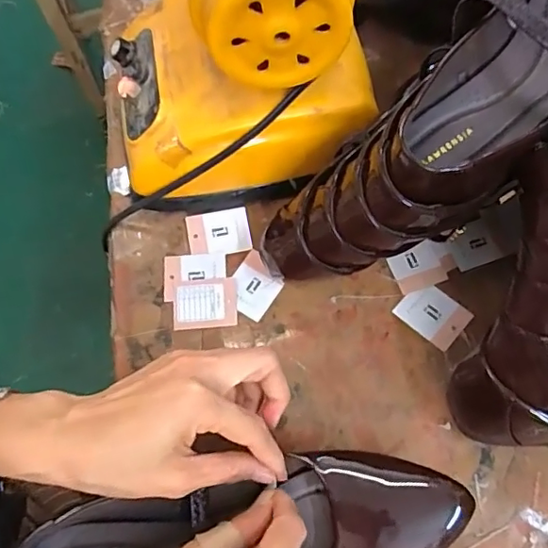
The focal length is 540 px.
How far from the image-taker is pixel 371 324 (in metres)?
0.41

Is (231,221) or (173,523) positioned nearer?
(173,523)

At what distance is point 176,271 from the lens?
0.44 metres

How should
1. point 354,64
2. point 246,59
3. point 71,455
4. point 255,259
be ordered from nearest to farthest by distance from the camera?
point 71,455
point 246,59
point 354,64
point 255,259

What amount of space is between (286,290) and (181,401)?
0.16 metres

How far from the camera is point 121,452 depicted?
28.5 centimetres

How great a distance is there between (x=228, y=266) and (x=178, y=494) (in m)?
0.19

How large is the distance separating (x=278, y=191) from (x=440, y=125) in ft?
0.54

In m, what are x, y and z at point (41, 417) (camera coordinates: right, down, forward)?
(-0.124, 0.077, 0.303)

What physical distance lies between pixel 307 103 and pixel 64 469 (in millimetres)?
284

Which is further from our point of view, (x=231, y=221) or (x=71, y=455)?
(x=231, y=221)

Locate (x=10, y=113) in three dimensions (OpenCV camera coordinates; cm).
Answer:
(-66.3, -40.7, 143.4)

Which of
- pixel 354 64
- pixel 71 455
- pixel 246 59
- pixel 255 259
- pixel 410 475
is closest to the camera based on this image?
pixel 71 455

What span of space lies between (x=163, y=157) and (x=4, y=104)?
123.7cm

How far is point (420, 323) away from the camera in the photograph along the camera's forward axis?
1.345 feet

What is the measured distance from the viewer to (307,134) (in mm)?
411

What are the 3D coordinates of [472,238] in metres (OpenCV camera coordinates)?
(0.163, -0.030, 0.433)

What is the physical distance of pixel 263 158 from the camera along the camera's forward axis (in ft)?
1.38

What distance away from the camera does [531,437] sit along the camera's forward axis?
0.33 meters

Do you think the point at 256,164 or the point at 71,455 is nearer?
the point at 71,455

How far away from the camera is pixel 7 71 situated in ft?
4.99

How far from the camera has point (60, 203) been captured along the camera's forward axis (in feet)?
4.40

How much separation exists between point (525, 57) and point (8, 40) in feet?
5.37
